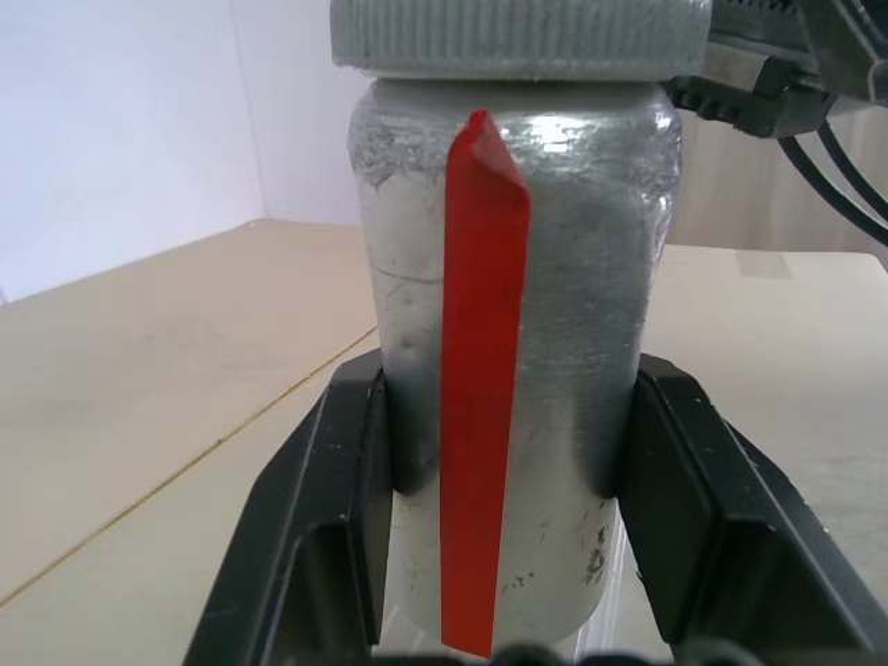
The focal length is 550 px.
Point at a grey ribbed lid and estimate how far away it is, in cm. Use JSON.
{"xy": [627, 40], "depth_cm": 5.8}
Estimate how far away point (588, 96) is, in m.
0.061
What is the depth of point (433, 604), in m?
0.093
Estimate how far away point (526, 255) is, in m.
0.063
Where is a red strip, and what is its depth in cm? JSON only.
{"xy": [489, 197], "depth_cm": 6.2}
